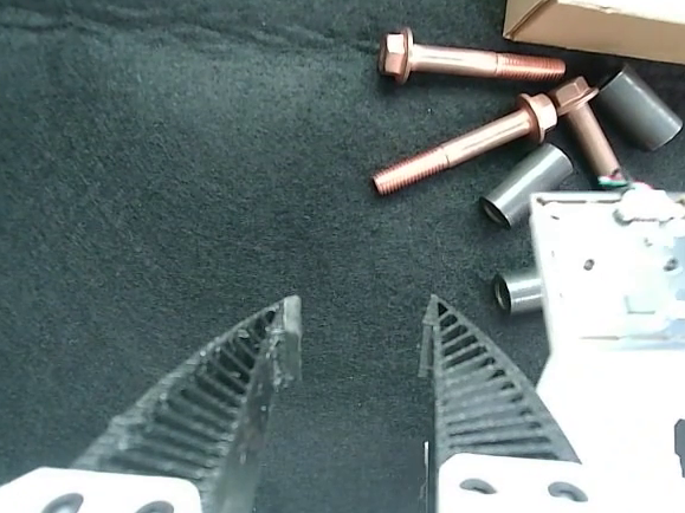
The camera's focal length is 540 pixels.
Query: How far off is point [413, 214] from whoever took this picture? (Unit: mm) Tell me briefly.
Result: Point [413, 214] appears at a camera distance of 211 millimetres.
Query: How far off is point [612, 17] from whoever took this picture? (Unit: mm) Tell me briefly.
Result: Point [612, 17] appears at a camera distance of 178 millimetres.
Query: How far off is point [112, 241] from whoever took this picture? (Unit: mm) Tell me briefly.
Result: Point [112, 241] appears at a camera distance of 202 millimetres.
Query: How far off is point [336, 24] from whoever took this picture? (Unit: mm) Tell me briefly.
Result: Point [336, 24] appears at a camera distance of 204 millimetres.
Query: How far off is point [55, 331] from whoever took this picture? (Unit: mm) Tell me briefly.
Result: Point [55, 331] appears at a camera distance of 202 millimetres.
